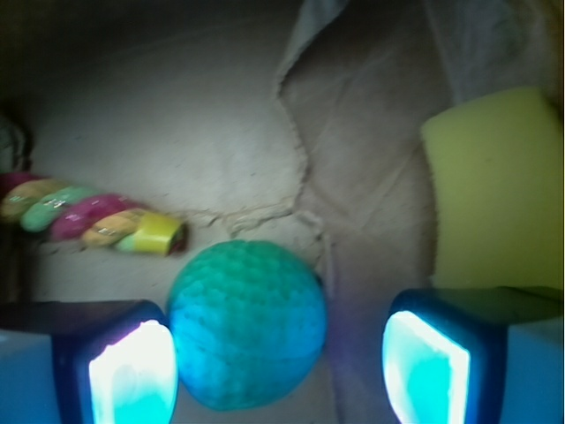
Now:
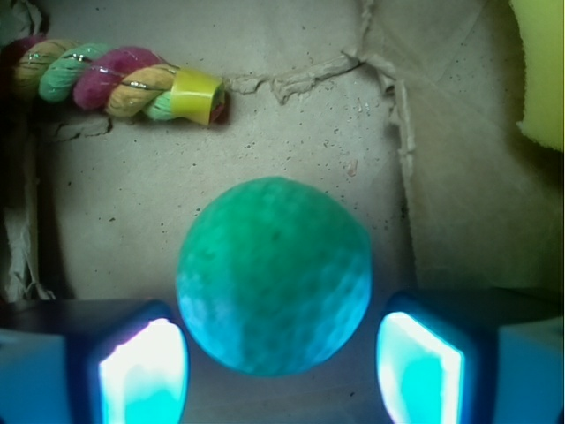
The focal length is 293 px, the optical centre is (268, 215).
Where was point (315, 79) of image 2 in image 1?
[260, 220]
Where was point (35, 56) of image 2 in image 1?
[18, 198]
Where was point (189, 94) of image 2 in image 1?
[149, 239]
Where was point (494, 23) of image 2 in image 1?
[417, 175]
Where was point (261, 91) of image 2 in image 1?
[215, 226]
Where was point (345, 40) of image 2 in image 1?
[287, 186]
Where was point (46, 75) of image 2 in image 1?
[27, 214]
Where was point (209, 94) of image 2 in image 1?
[167, 239]
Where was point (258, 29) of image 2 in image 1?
[214, 172]
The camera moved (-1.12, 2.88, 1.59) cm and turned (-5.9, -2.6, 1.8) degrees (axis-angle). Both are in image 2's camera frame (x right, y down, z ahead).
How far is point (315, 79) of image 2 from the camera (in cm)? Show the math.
Match in image 1: (260, 220)
Lens distortion: small
Corrected for the turn = (260, 220) rotated by (5.9, 2.6, -1.8) degrees = (273, 190)
Parallax in y = 190 - 79 = 111 px
Pixels from centre = 190 - 215 = -25 px
Depth = (focal length · move down - pixels from centre · move ahead) / parallax = (293 · 2.88 - (-25) · 1.59) / 111 = (843.84 - (-39.75)) / 111 = 883.59 / 111 = 8.0 cm
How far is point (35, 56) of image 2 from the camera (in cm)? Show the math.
Match in image 1: (18, 198)
Lens distortion: too large to triangulate
Depth by eye ≈ 6.7 cm
